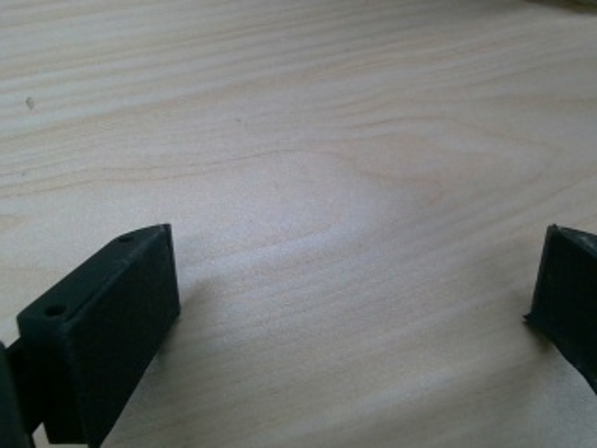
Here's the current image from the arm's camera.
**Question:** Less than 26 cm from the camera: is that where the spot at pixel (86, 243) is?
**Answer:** Yes.

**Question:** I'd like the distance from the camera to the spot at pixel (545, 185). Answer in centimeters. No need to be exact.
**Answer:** 11

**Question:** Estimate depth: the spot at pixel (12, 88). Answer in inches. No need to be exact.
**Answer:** 6

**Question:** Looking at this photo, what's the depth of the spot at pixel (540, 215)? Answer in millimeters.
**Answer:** 110

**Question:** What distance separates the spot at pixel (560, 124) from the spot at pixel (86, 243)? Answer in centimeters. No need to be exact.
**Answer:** 15

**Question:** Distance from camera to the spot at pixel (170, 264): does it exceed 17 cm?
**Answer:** No.

